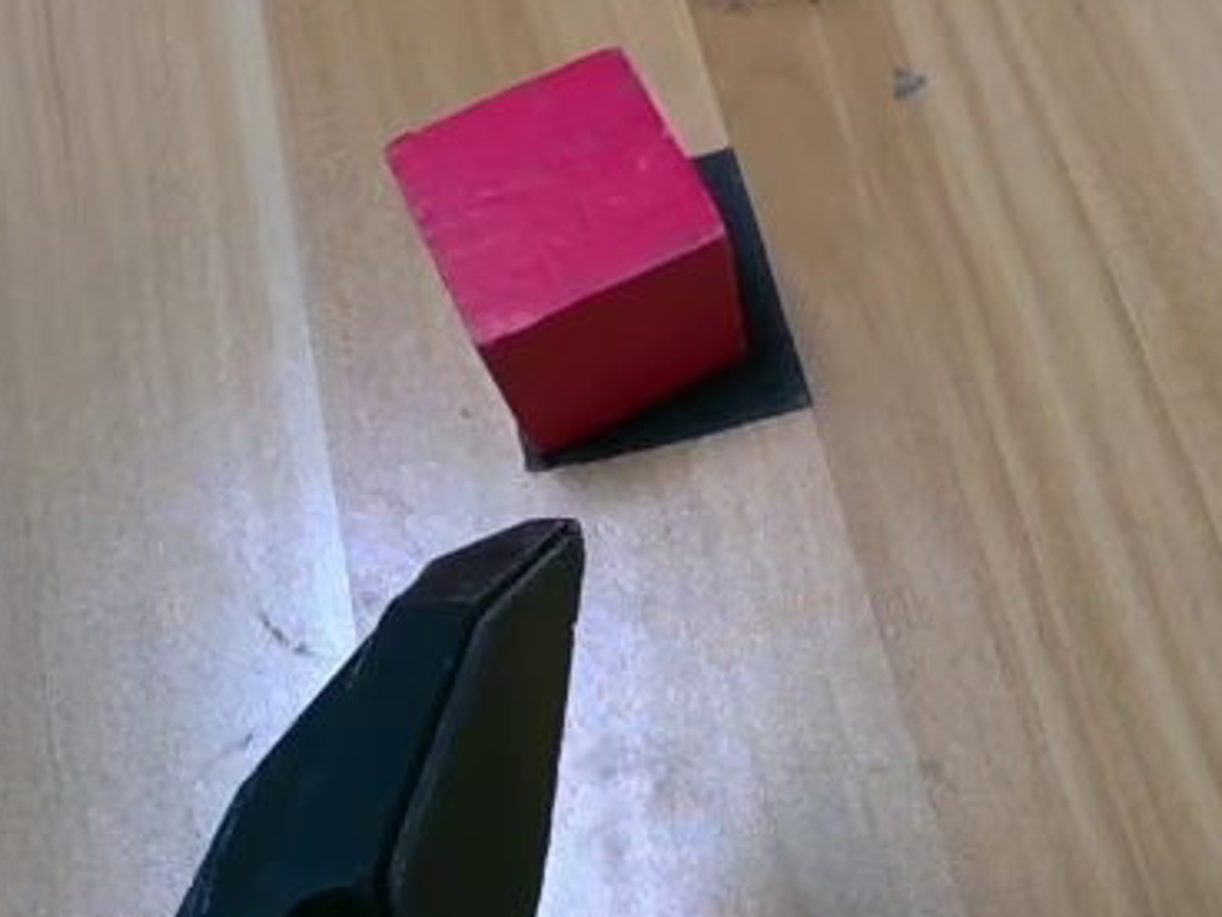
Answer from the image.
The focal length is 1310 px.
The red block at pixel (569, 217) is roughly 39 millimeters across.
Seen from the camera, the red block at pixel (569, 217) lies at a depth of 187 millimeters.
